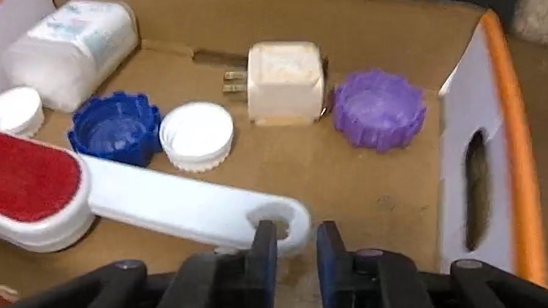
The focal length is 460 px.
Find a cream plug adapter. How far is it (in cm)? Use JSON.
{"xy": [286, 80], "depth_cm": 25.6}
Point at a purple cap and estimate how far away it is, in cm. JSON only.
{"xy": [379, 116], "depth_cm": 25.4}
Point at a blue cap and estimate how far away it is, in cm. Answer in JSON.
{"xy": [115, 128], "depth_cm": 24.4}
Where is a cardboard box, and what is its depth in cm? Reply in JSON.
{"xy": [517, 110], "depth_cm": 18.4}
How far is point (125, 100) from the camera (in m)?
0.26
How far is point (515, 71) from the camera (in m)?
0.33
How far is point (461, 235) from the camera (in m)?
0.19
